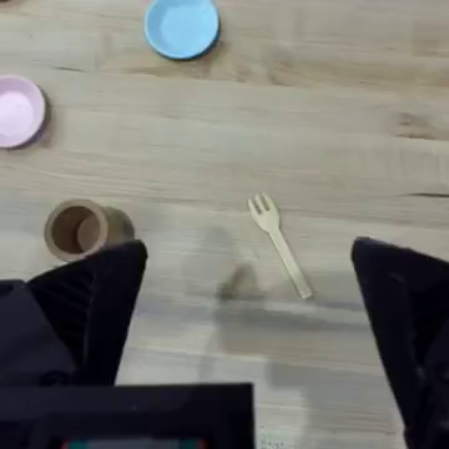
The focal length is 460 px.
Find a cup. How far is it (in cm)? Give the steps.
Pixel: (77, 230)
Endpoints: (45, 239), (123, 213)
Size in the image = sqrt((123 - 45)^2 + (239 - 213)^2) = 82 px
Real size: about 7.9 cm
Depth = focal length * real size / size in the image = 460 * 7.9 / 82 = 44.3 cm
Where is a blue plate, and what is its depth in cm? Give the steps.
Pixel: (182, 26)
Endpoints: (145, 29), (220, 29)
Size in the image = 220 - 145 = 75 px
Real size: about 7.9 cm
Depth = focal length * real size / size in the image = 460 * 7.9 / 75 = 48.5 cm
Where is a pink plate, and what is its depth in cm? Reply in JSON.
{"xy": [8, 111], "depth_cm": 47.9}
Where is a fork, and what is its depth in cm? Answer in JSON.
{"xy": [280, 245], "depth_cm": 44.9}
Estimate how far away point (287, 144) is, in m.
0.468
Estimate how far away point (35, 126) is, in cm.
46.9
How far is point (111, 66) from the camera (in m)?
0.487
